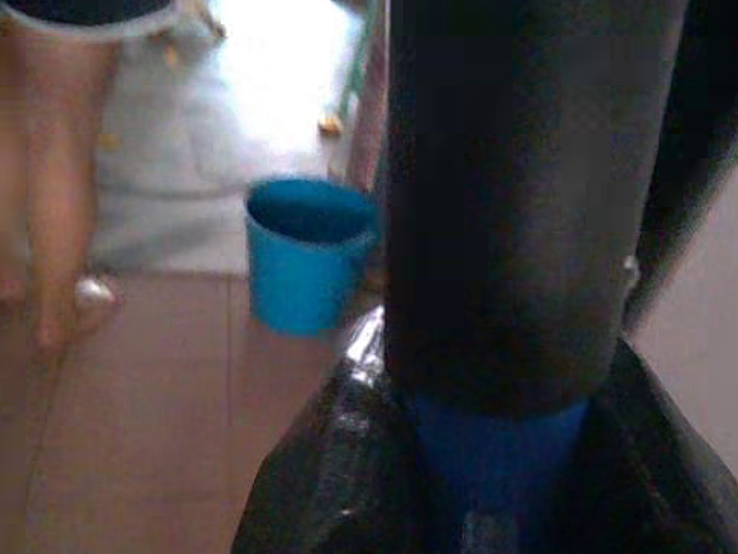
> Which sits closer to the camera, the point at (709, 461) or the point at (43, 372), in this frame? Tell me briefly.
Looks like the point at (709, 461).
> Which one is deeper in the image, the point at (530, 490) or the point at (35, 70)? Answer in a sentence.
The farther one is the point at (35, 70).
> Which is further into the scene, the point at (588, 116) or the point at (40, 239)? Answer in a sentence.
The point at (40, 239) is more distant.
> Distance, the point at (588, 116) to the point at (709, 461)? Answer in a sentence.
It's about 4 centimetres.
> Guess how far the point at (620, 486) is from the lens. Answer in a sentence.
It's roughly 6 centimetres from the lens.
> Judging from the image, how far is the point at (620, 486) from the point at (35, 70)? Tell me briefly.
Estimated: 102 centimetres.
